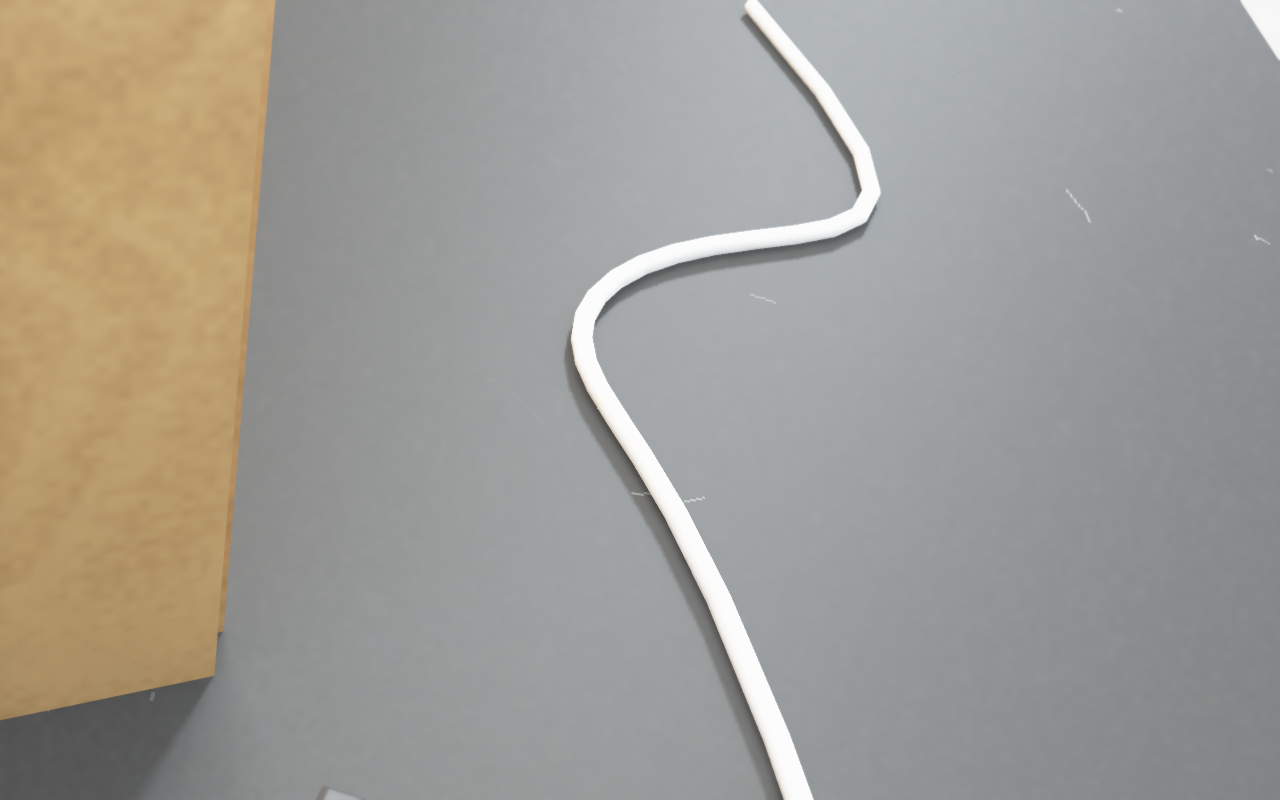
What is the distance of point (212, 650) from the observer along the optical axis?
23.9 cm

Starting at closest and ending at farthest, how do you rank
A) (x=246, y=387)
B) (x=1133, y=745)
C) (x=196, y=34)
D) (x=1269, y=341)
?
(x=196, y=34)
(x=1133, y=745)
(x=246, y=387)
(x=1269, y=341)

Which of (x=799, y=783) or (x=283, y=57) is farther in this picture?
(x=283, y=57)

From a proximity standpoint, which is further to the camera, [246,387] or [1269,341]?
[1269,341]

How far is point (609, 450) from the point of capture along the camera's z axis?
0.979ft

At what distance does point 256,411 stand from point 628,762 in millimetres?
90

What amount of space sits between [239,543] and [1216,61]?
13.25 inches

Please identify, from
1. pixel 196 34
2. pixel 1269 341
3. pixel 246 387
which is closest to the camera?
pixel 196 34

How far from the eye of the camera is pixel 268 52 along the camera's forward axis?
0.193m

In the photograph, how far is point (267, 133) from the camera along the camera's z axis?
1.169ft

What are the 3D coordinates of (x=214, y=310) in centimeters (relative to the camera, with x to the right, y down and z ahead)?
(-4.9, -1.0, 20.2)

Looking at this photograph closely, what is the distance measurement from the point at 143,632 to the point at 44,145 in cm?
7.7

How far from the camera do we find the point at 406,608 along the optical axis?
0.260 meters

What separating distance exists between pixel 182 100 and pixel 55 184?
0.016 m

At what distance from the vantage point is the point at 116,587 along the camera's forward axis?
22.3 cm

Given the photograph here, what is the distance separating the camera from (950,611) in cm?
28.4

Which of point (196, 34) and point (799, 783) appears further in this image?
point (799, 783)

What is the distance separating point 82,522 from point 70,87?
61mm

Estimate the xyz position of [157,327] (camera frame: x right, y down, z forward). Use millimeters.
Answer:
(-56, -8, 200)

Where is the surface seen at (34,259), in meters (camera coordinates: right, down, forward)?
(-0.065, -0.015, 0.187)

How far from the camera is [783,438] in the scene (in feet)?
1.021

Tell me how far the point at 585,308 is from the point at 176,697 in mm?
116

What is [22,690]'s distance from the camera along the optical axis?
0.227m
